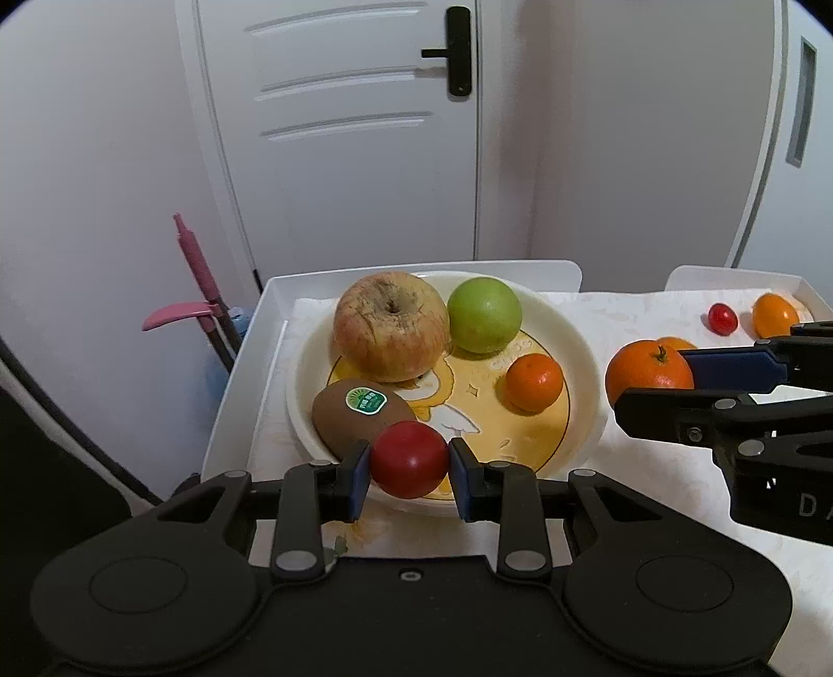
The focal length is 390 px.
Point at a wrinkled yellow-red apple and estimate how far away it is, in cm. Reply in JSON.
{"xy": [390, 327], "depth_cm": 21.7}
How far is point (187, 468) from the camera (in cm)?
83.0
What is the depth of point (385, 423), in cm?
19.4
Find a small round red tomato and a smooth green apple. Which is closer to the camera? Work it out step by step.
Small round red tomato: at (409, 459), depth ≈ 13.5 cm
Smooth green apple: at (483, 314), depth ≈ 24.6 cm
Comparison: 13.5 < 24.6
Closer to the camera: small round red tomato
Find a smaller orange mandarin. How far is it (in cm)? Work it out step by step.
Position in the image: (535, 382)
Edges: (511, 364), (551, 405)
Span in the image = √((551 − 511)² + (405 − 364)²) = 57 px
True span ≈ 3.5 cm
Depth = focal length × true span ÷ span in the image = 390 × 3.5 ÷ 57 = 23.9 cm
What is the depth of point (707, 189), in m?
0.389
